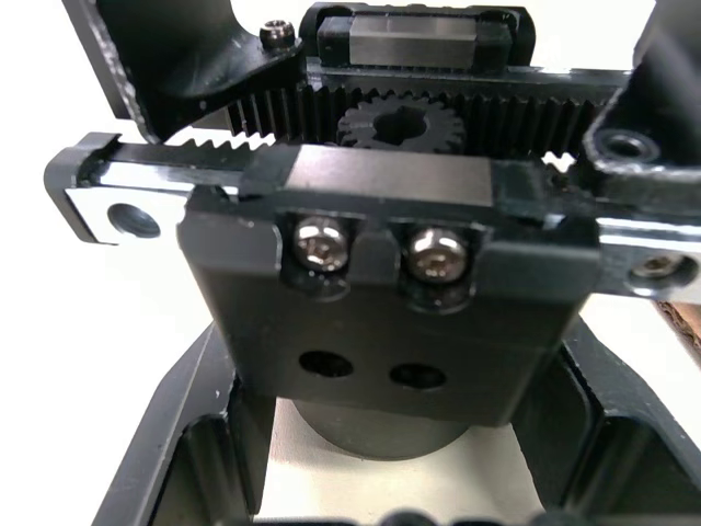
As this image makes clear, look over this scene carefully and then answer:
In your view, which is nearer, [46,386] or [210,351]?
[210,351]

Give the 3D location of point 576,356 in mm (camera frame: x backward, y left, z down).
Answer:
(-64, -34, 14)

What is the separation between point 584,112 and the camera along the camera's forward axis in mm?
60

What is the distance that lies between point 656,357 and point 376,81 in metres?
0.090

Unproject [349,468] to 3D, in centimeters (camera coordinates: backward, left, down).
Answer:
(-8.5, 0.0, 4.1)

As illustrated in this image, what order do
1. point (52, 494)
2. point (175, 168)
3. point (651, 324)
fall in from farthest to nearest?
point (651, 324), point (52, 494), point (175, 168)

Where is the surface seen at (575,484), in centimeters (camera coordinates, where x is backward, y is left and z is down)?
(-6.3, -3.3, 3.3)

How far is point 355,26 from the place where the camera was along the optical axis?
6.3 cm

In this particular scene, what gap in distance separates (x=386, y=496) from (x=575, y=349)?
0.045m

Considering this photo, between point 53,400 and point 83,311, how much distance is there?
0.023 meters

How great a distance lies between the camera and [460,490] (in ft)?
0.268

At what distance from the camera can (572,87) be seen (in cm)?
6.0

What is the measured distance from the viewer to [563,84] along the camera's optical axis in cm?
6.0

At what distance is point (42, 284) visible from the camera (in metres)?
0.114

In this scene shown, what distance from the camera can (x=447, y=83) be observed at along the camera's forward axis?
0.203ft

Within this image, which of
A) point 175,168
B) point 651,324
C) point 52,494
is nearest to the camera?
point 175,168

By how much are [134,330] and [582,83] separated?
10.4 cm

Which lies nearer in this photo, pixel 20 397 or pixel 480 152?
pixel 480 152

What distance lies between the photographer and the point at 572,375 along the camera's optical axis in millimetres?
62

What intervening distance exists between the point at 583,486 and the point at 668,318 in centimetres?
6.5

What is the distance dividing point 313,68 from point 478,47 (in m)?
0.024

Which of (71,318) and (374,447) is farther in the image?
(71,318)

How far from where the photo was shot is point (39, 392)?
0.308 feet
